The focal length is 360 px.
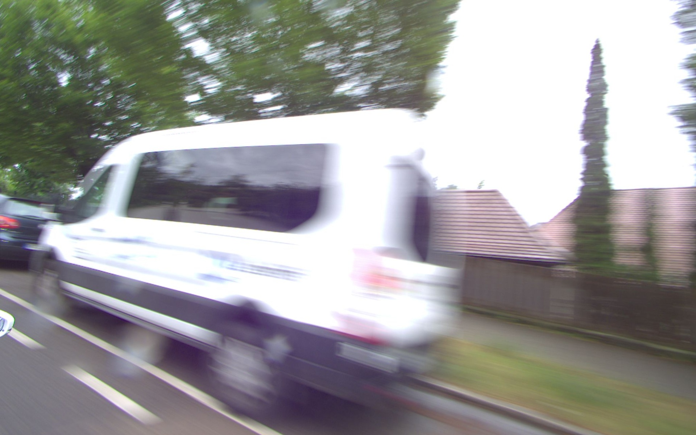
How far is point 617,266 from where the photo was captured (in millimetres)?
7101

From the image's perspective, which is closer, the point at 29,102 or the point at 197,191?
the point at 197,191

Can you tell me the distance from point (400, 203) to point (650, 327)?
6.76 m

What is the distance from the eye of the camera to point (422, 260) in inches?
118

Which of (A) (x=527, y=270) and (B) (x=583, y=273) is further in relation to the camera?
(A) (x=527, y=270)

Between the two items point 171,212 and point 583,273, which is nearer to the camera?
point 171,212

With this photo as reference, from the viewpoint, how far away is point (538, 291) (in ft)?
24.7

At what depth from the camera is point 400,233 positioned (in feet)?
8.84

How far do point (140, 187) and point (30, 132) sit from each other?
797 cm

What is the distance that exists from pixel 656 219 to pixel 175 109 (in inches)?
365

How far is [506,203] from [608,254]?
10.3 feet

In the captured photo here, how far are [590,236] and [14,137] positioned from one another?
543 inches

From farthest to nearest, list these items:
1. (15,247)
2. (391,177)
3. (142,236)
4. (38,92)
(38,92), (15,247), (142,236), (391,177)

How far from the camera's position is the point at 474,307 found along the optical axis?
8075mm

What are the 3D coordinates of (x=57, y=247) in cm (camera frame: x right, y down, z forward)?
(-385, 26, 472)

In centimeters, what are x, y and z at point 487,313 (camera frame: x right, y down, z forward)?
(303, 184, 790)

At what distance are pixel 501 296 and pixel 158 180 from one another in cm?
701

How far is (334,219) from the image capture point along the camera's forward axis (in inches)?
102

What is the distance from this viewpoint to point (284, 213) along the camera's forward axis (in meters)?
2.88

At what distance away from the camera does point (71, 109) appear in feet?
28.0

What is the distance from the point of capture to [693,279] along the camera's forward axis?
268 inches

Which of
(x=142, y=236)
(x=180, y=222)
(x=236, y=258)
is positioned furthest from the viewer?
(x=142, y=236)

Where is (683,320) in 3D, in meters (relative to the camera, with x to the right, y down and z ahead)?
(5.96, 1.61, 6.39)
